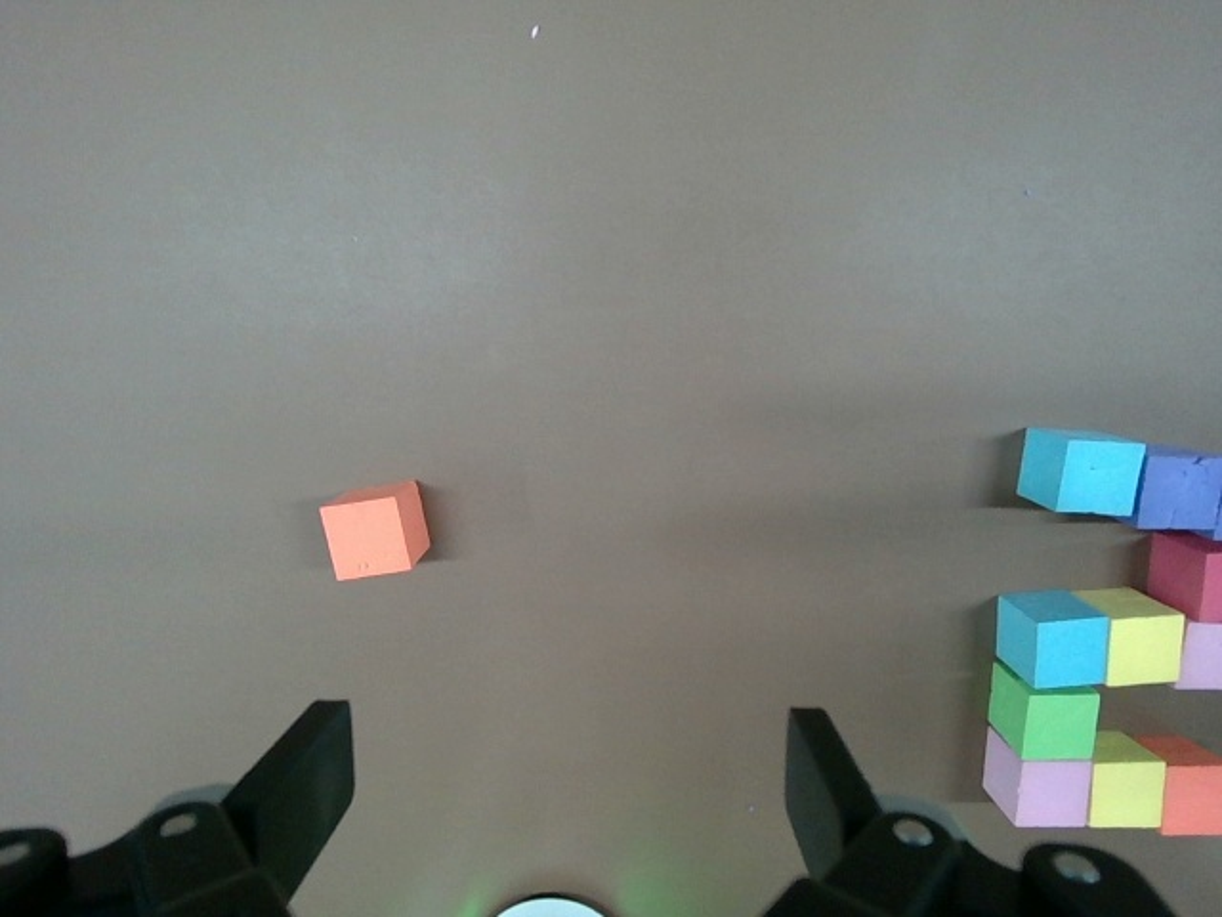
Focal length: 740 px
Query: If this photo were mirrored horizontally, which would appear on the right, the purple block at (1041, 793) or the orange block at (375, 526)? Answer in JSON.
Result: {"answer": "the orange block"}
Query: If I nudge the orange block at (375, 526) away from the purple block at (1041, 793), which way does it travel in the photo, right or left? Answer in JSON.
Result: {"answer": "left"}
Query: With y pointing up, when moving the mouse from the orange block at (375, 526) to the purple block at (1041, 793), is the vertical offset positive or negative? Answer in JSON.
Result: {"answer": "negative"}
